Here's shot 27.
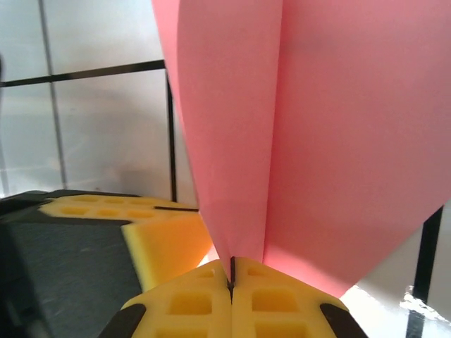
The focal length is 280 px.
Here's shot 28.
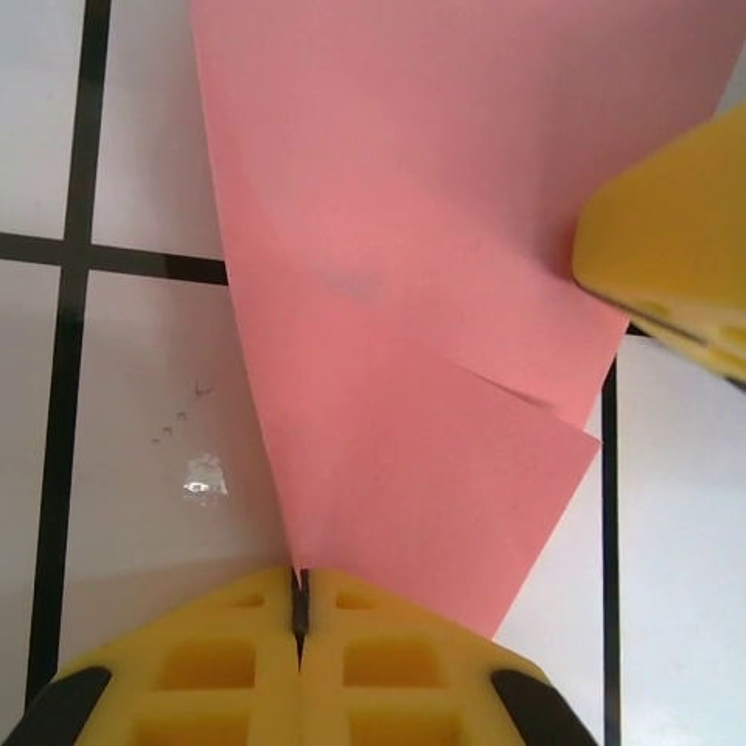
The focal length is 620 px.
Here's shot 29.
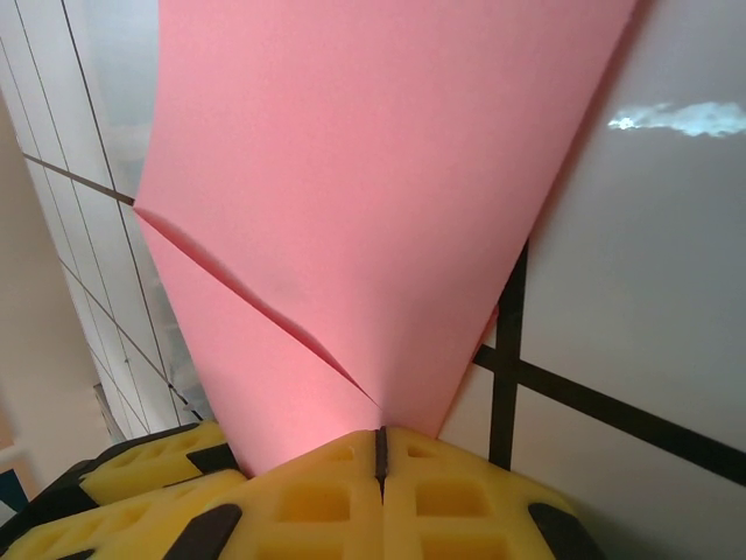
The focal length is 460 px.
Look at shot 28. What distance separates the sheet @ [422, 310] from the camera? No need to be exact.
102 millimetres
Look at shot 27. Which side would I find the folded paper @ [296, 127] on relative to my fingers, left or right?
right
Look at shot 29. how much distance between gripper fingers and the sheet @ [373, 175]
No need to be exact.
56 millimetres
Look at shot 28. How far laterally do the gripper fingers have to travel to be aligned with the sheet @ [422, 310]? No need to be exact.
right by 20 millimetres
